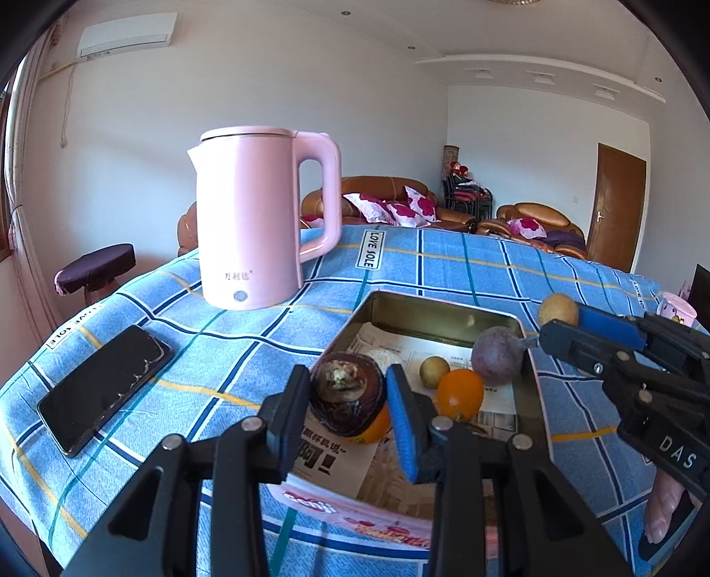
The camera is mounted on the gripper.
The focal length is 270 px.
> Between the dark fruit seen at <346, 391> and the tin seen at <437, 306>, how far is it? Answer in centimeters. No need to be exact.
The distance is about 16 centimeters.
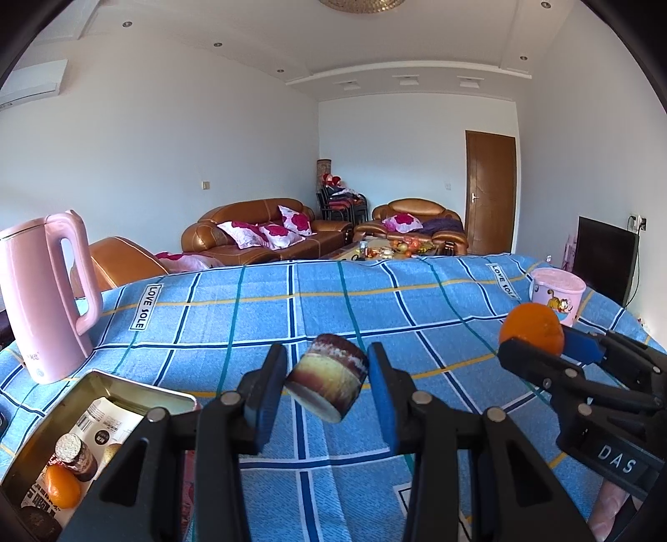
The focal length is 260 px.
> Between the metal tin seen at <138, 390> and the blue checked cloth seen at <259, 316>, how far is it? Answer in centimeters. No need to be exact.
The distance is about 19 centimeters.
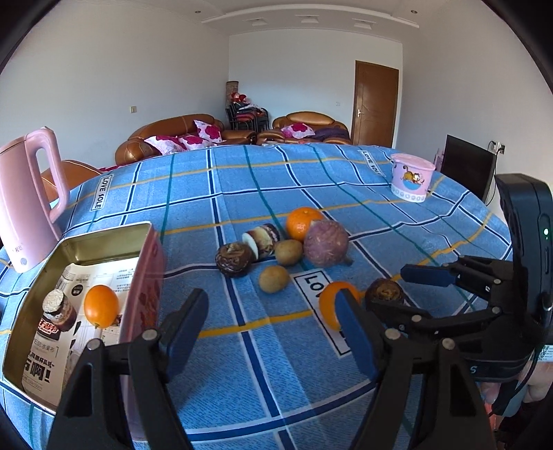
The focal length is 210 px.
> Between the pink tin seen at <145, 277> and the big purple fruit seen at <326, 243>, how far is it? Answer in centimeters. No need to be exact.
The distance is about 16 centimeters.
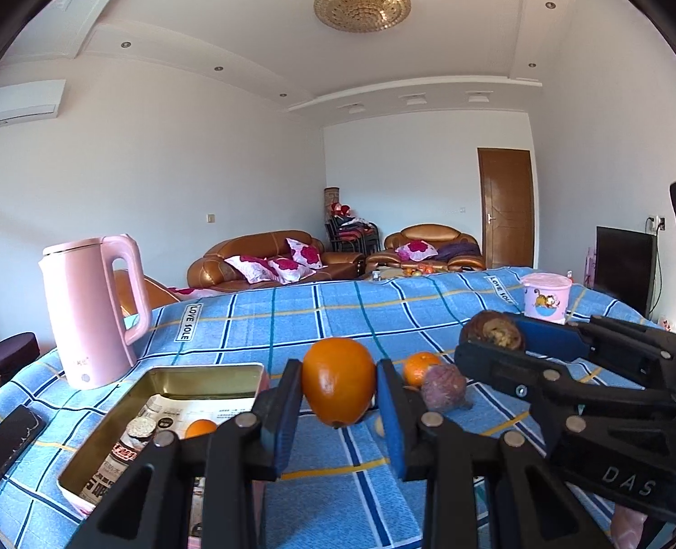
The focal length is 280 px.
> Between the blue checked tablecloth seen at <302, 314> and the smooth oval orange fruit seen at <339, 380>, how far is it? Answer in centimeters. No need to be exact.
The distance is about 36 centimeters.
